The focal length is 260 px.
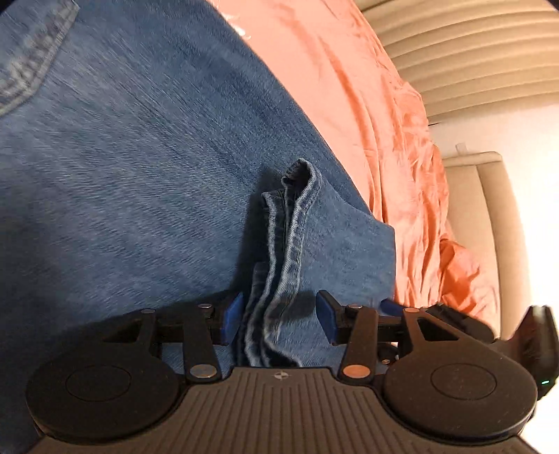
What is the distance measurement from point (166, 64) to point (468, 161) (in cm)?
179.9

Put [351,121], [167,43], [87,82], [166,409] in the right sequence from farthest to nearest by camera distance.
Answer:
[351,121] → [167,43] → [87,82] → [166,409]

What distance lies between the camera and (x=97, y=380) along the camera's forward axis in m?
0.047

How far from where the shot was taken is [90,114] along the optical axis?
79mm

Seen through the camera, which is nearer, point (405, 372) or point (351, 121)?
point (405, 372)

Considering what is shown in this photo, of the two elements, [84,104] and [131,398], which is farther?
[84,104]

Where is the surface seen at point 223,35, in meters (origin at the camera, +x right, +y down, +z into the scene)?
(-0.038, -0.131, 0.130)

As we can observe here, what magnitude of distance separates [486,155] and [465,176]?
249mm

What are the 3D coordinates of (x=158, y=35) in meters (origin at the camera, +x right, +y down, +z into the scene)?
(-0.067, -0.109, 0.098)

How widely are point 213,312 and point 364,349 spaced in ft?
0.199

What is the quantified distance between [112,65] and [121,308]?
112mm

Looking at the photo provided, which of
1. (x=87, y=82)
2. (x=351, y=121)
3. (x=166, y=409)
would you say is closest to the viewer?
(x=166, y=409)

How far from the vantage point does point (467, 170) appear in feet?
4.281

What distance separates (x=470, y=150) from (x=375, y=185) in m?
1.560

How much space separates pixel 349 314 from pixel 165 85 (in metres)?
0.139

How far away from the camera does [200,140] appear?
0.125 meters

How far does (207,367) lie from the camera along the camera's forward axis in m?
0.062

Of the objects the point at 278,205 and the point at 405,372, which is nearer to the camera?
the point at 405,372

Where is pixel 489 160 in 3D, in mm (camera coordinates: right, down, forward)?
(1353, -487, 1238)

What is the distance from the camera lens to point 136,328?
79mm

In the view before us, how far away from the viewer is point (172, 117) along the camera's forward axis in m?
0.112

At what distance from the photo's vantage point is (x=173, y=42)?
0.349 ft

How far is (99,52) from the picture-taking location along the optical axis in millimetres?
76
